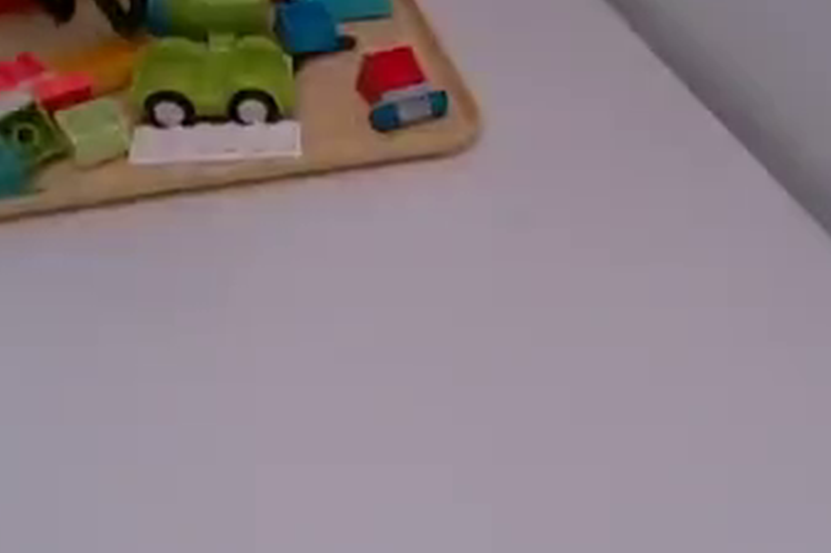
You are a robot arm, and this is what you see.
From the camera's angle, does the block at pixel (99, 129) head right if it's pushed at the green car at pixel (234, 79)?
yes
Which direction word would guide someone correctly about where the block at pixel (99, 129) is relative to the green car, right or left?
left
